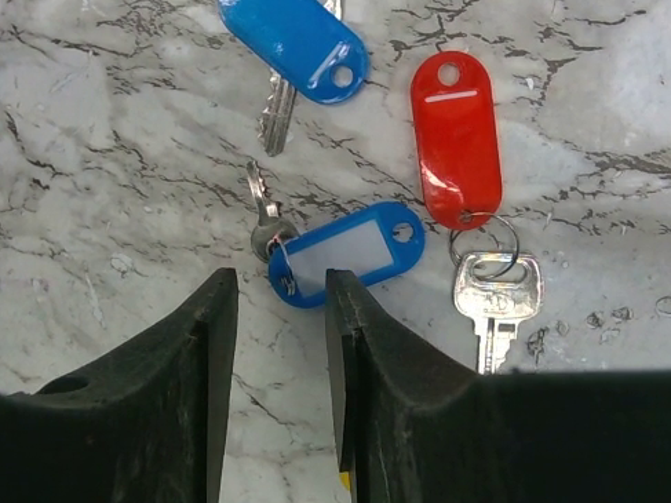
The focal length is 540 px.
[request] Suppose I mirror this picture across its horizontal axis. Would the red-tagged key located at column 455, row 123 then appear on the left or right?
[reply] Right.
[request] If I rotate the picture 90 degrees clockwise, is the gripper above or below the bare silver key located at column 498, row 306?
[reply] Above.
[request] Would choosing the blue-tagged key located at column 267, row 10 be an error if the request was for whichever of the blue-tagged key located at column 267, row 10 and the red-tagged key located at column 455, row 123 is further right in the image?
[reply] Yes.
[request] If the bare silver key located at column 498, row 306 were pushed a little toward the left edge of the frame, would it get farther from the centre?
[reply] No.
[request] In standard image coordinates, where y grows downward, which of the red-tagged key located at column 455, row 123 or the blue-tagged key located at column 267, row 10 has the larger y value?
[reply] The red-tagged key.
